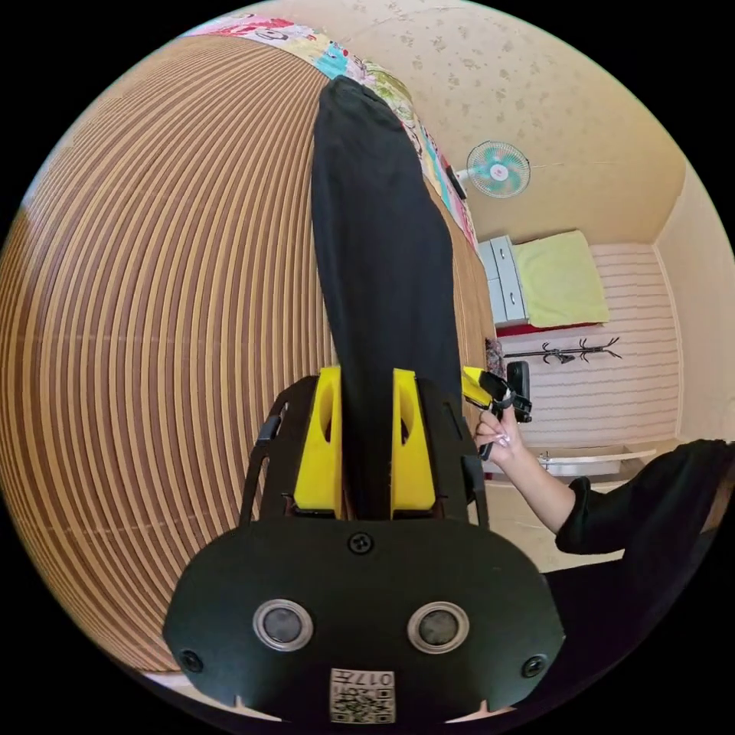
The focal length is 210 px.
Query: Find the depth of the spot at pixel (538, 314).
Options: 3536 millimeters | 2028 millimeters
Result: 2028 millimeters
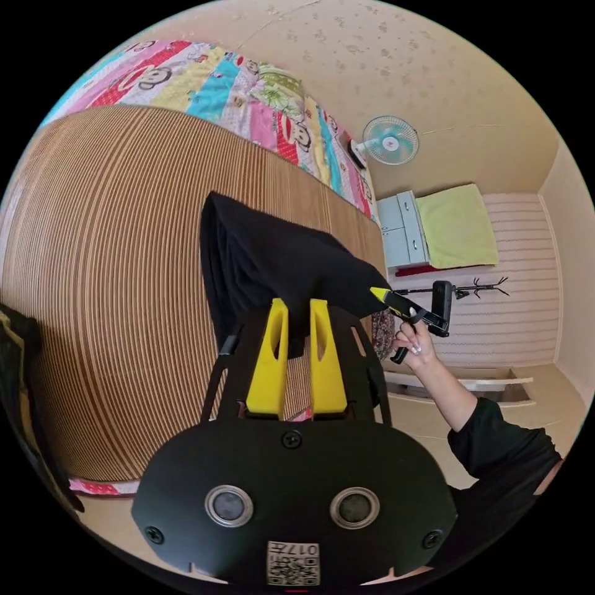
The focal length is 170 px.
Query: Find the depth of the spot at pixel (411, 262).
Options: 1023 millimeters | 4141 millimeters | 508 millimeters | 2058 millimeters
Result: 2058 millimeters
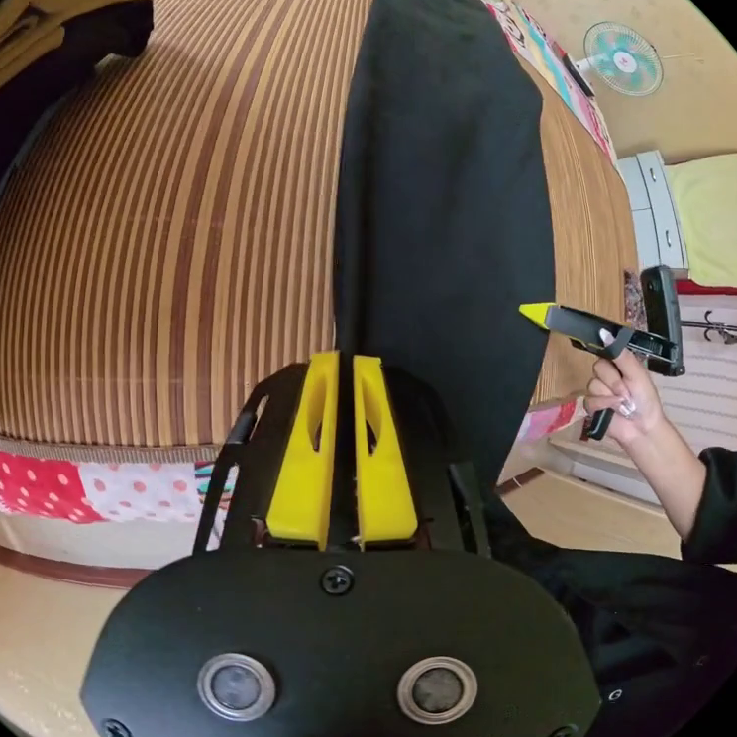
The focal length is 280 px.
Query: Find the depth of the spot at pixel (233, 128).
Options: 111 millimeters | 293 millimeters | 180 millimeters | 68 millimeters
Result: 180 millimeters
